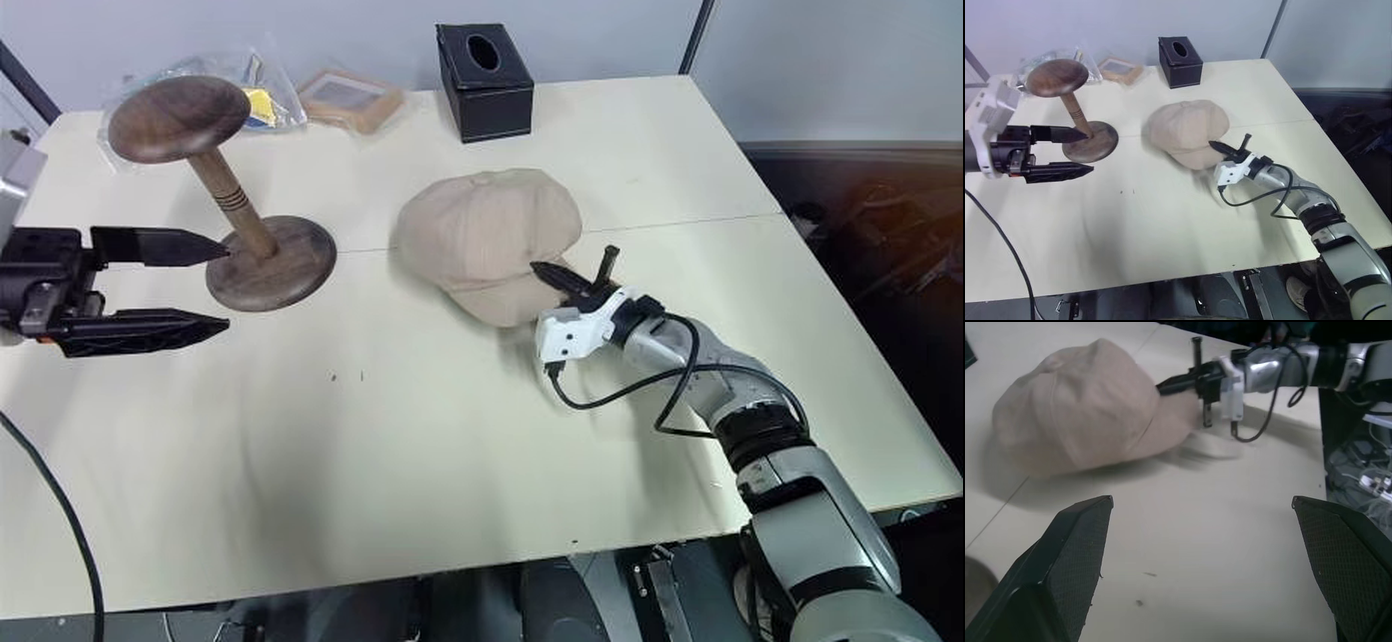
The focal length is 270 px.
The cap @ column 1078, row 407 sits 303 millimeters from the camera.
Along the camera's viewing axis, the spot at column 1269, row 363 is 363 millimeters out.
Going straight from the cap @ column 1078, row 407 to the spot at column 1241, row 367 covers 223 millimeters.
The estimated distance from the spot at column 1257, row 353 to the spot at column 1252, row 456 is 149 millimeters.
Weighing the spot at column 1257, row 353 against the spot at column 1103, row 383 for camera distance, the nearer is the spot at column 1103, row 383.
Between the spot at column 1103, row 383 and the spot at column 1269, row 363, the distance is 225 millimeters.
